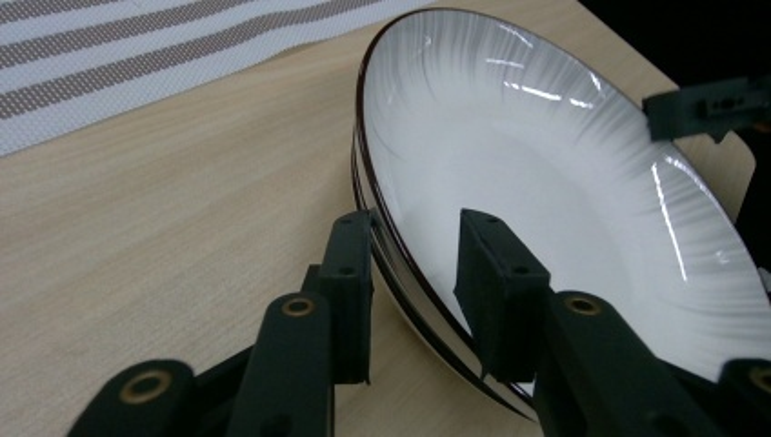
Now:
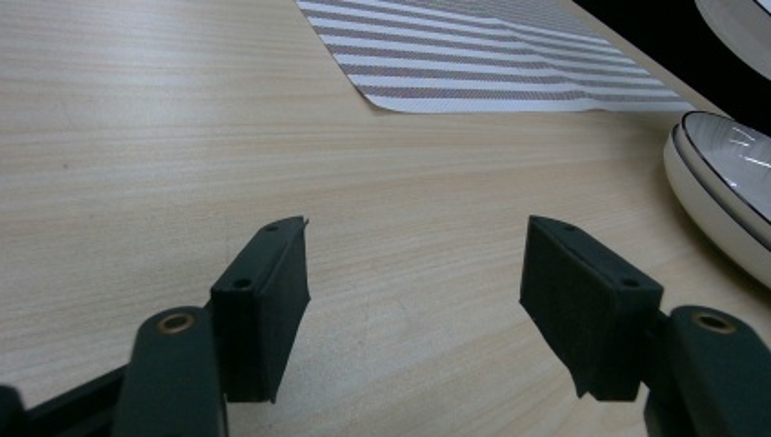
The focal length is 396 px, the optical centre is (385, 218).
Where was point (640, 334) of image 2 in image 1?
on the gripper
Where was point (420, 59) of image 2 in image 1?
out of view
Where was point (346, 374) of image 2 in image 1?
out of view
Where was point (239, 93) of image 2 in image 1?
out of view
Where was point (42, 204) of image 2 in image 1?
out of view
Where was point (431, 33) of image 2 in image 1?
out of view
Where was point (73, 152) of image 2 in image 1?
out of view
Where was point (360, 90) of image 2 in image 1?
out of view
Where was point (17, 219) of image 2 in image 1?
out of view
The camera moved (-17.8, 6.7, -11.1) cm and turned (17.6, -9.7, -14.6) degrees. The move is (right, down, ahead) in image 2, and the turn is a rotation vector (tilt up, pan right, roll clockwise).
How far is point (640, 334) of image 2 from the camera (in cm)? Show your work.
Match in image 1: it moves with the camera, so can't triangulate
Estimated depth ~ 6.8 cm
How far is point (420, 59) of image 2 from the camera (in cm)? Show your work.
Match in image 1: out of view, so can't triangulate
Estimated depth ~ 28.5 cm
